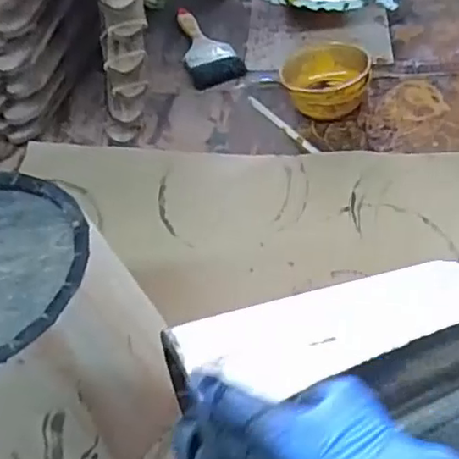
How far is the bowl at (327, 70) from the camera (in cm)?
78.7
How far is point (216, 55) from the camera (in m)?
0.874
